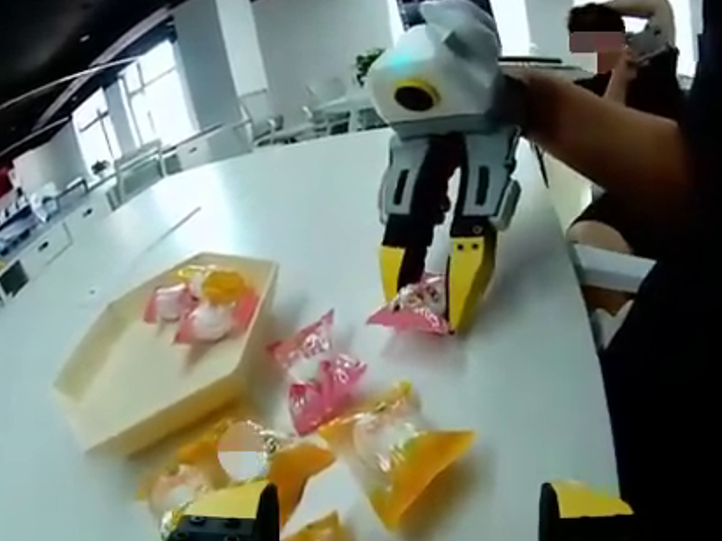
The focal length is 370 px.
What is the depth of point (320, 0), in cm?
313.2
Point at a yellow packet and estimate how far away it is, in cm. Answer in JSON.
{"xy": [387, 445], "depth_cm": 14.5}
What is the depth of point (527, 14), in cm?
304.7
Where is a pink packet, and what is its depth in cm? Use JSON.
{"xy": [418, 310], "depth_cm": 21.2}
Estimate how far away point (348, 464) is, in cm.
15.1
